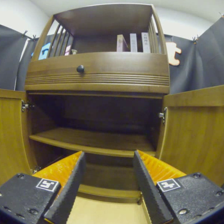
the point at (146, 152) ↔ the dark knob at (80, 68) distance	395mm
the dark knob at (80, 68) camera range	339mm
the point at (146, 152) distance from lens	398mm
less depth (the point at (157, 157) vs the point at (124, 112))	The point at (157, 157)
